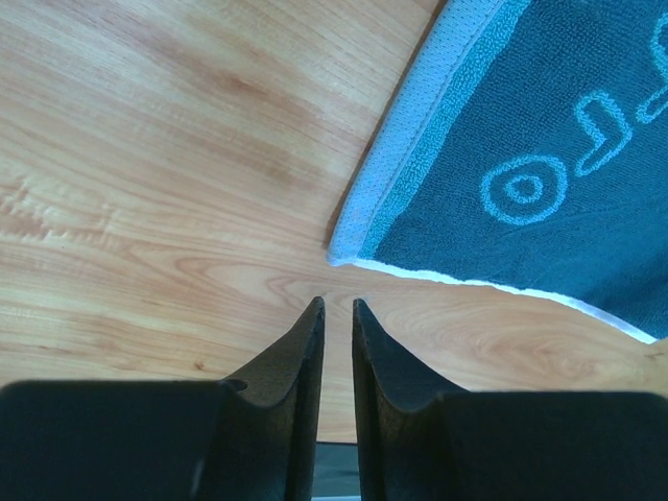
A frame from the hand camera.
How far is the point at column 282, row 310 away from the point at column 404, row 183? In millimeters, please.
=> 96 millimetres.
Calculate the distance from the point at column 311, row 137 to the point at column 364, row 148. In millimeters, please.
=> 22 millimetres.
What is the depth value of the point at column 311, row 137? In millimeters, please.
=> 149 millimetres.
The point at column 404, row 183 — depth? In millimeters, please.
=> 165 millimetres.
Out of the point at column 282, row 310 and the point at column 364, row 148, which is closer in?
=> The point at column 364, row 148.
